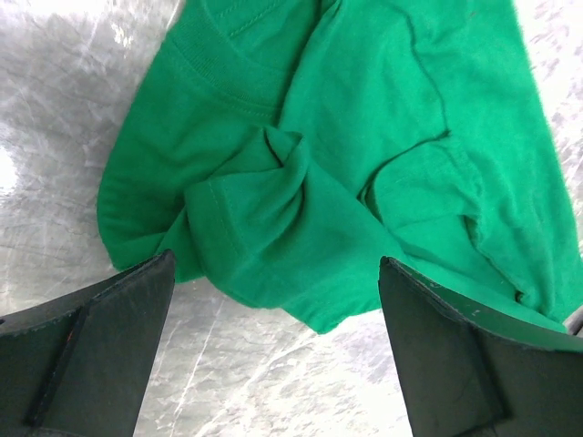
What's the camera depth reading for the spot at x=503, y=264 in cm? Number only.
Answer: 34.5
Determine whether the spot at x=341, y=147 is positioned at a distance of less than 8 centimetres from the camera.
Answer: No.
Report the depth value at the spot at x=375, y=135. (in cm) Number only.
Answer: 20.6
